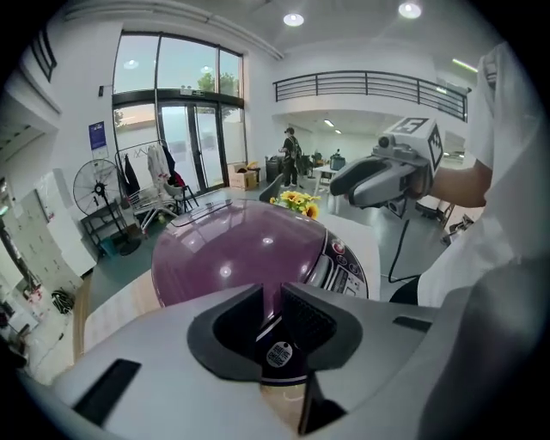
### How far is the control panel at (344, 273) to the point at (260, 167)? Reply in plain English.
Roughly 4.79 m.

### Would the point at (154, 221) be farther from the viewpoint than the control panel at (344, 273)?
Yes

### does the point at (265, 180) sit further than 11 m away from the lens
No

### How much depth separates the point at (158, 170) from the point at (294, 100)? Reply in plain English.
My estimate is 1.62 m.

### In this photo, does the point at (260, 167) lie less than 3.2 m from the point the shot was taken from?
No

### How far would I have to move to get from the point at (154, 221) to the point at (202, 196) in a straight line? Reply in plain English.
~1.45 m

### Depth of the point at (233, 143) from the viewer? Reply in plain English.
Close to 3.59 m.

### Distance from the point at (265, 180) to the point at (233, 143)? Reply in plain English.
approx 1.60 m

